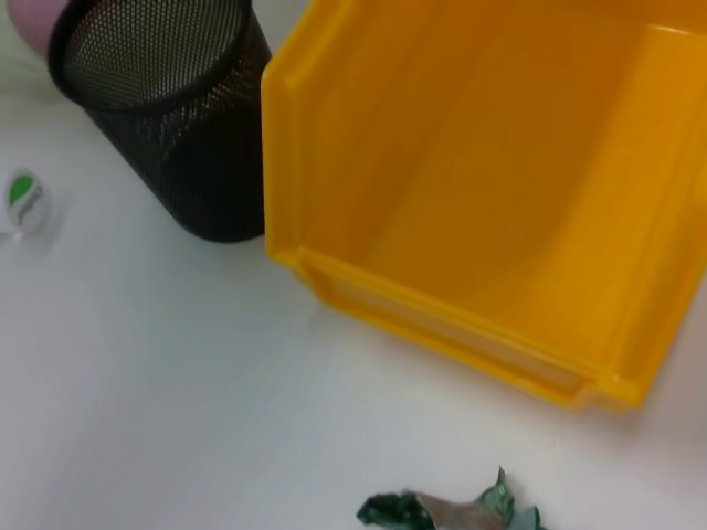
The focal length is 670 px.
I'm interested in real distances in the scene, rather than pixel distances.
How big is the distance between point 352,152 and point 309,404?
109mm

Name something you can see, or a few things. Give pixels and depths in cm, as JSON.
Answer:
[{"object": "yellow trash can", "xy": [497, 200], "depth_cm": 31.5}]

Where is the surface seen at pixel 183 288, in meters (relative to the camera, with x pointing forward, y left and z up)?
(0.325, 0.086, -0.011)

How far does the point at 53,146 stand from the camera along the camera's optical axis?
38.4cm

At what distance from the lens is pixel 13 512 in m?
0.288

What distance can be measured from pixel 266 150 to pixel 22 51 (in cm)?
27.0

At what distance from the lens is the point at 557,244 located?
0.300m

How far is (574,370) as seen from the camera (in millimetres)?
221

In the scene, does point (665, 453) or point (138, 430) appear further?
point (138, 430)

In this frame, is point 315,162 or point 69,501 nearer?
point 315,162

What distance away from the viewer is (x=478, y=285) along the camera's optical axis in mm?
298

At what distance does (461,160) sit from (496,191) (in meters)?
0.025

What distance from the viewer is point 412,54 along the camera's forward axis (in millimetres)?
283

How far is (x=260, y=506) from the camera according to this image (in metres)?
0.272

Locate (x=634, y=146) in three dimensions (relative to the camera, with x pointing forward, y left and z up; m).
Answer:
(0.316, -0.128, 0.056)

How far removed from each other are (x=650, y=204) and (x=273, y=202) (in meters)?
0.172

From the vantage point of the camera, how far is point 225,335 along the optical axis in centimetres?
31.0

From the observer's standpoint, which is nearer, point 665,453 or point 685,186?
point 665,453
